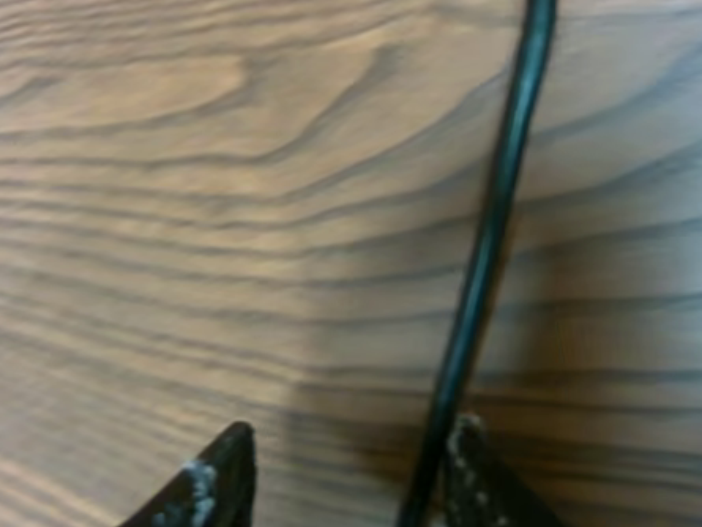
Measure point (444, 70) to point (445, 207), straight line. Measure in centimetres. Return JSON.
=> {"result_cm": 2.7}
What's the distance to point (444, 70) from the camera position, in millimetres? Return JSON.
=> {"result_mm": 102}
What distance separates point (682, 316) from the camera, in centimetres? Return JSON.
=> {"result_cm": 8.1}
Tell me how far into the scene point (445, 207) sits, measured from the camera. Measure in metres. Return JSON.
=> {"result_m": 0.100}
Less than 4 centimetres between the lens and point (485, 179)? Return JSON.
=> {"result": false}
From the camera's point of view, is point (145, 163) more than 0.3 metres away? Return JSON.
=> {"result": false}
